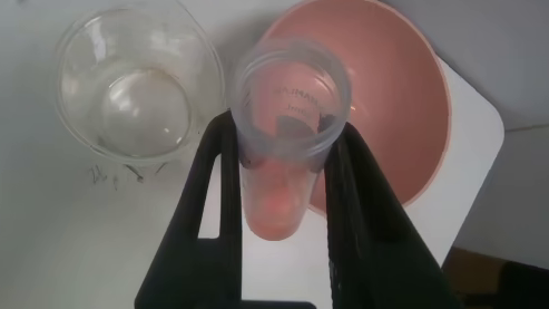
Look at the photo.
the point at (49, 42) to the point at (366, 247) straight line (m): 0.27
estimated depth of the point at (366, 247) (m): 0.08
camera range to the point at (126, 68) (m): 0.26
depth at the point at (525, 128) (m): 0.38
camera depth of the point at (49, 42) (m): 0.25
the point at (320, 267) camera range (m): 0.30
